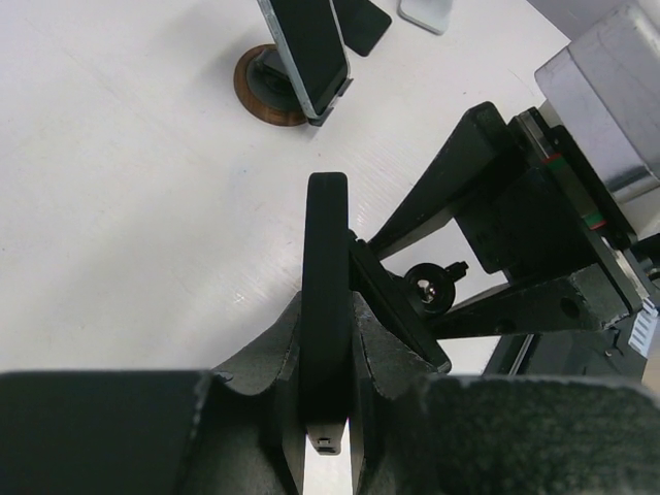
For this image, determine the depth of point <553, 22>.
approx. 0.608 m
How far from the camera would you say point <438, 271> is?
approx. 0.207 m
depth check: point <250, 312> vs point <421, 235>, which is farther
point <250, 312>
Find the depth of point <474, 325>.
approx. 0.183 m
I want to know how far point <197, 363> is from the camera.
approx. 0.324 m
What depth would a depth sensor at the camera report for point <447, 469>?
approx. 0.030 m
